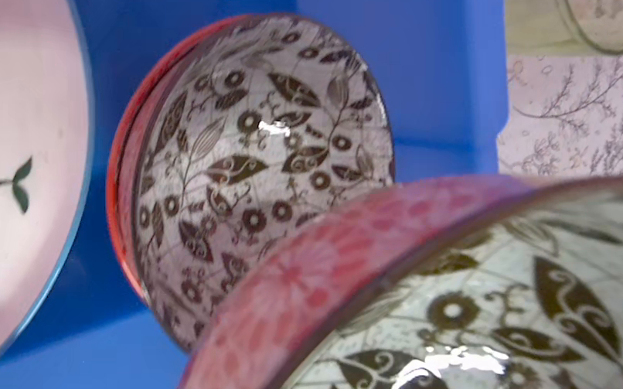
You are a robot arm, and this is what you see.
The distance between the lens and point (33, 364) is 20 cm.
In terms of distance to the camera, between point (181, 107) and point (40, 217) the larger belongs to point (181, 107).
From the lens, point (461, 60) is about 21 cm away.
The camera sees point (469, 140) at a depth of 22 cm.
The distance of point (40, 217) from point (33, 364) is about 7 cm.
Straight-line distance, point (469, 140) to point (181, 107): 11 cm.
